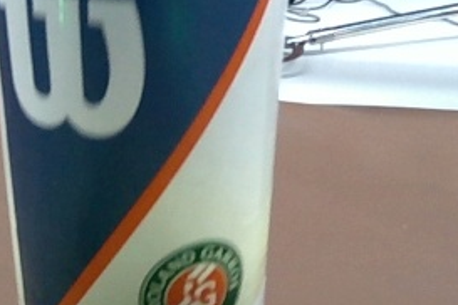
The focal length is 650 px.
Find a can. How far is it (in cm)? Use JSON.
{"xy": [138, 2], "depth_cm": 12.8}
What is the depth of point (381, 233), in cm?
41.6
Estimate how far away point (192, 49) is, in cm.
13.5
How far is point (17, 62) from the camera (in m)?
0.14
